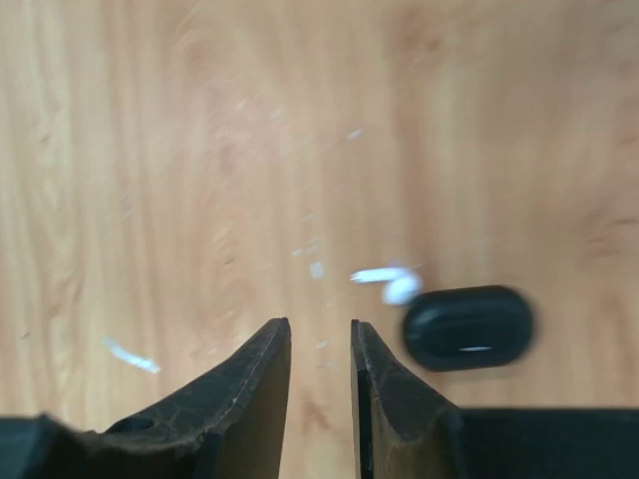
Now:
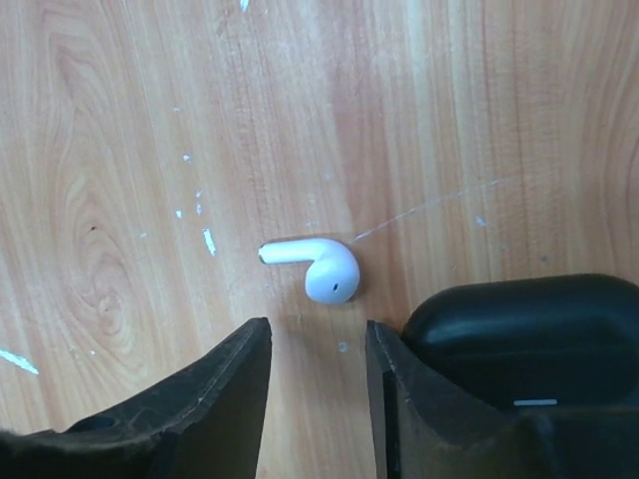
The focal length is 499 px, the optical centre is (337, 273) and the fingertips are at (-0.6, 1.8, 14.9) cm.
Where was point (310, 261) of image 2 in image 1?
[387, 281]
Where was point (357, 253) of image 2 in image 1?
[422, 275]
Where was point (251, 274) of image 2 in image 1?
[344, 290]
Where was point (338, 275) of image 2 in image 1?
[407, 287]
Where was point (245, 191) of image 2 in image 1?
[344, 239]
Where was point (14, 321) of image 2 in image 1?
[146, 331]
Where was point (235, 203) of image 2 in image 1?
[336, 246]
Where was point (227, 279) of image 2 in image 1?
[326, 294]
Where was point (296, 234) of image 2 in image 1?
[376, 265]
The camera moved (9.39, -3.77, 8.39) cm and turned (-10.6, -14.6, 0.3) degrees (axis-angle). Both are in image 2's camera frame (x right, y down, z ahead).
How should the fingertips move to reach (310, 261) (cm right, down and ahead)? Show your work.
In image 1: (387, 281)
Lens distortion: small
Without the rotation = (387, 281) rotated by (10.6, 14.6, -0.3) degrees = (524, 184)
Parallax in x = 524 - 310 = 214 px
Pixels from centre = 524 - 337 = 187 px
Depth = (focal length * move right - pixels from centre * move ahead) / parallax = (499 * 9.39 - 187 * 8.39) / 214 = (4685.61 - 1568.93) / 214 = 3116.68 / 214 = 14.6 cm
Right of the camera = (x - centre x) * depth / focal length = (310 - 337) * 14.6 / 499 = -0.8 cm
Down from the camera = (y - centre y) * depth / focal length = (261 - 273) * 14.6 / 499 = -0.4 cm
Offset = (right, down, depth) - fingertips = (-0.8, -0.4, 14.6) - (-0.6, 1.8, 14.9) = (-0.2, -2.2, -0.3) cm
Between the fingers? maybe
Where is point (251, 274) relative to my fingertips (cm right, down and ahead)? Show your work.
In image 1: (344, 290)
Lens distortion: small
Without the rotation = (344, 290) rotated by (10.6, 14.6, -0.3) degrees = (476, 195)
Parallax in x = 476 - 251 = 225 px
Pixels from centre = 476 - 337 = 139 px
Depth = (focal length * move right - pixels from centre * move ahead) / parallax = (499 * 9.39 - 139 * 8.39) / 225 = (4685.61 - 1166.21) / 225 = 3519.4 / 225 = 15.6 cm
Right of the camera = (x - centre x) * depth / focal length = (251 - 337) * 15.6 / 499 = -2.7 cm
Down from the camera = (y - centre y) * depth / focal length = (274 - 273) * 15.6 / 499 = 0.0 cm
Offset = (right, down, depth) - fingertips = (-2.7, 0.0, 15.6) - (-0.6, 1.8, 14.9) = (-2.1, -1.8, 0.7) cm
Between the fingers? no
